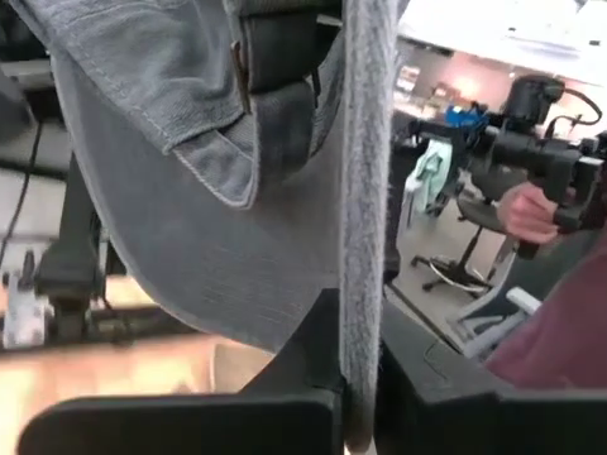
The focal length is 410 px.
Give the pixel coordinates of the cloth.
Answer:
(214, 163)

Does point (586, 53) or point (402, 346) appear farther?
point (586, 53)

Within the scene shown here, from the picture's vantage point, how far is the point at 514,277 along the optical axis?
1580 millimetres

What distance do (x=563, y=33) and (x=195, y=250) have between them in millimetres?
5986

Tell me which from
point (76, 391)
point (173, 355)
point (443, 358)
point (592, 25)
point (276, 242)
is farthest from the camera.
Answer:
point (592, 25)

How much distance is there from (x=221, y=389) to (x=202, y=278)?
50.9 cm

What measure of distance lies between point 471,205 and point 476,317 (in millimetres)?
1511

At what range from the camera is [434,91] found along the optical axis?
5.178 m

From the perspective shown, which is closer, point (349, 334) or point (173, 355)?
point (349, 334)

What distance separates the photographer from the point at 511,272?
5.207 feet

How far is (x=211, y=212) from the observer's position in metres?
0.161

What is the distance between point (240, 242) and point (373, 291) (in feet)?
0.319

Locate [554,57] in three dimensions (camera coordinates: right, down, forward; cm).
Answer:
(297.9, -201.8, 481.8)

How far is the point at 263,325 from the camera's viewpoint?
0.519 ft

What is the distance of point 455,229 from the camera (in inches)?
152.36

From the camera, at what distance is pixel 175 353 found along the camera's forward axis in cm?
69.1

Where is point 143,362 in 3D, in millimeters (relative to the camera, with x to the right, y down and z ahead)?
(-256, 216, 652)

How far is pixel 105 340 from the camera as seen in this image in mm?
665
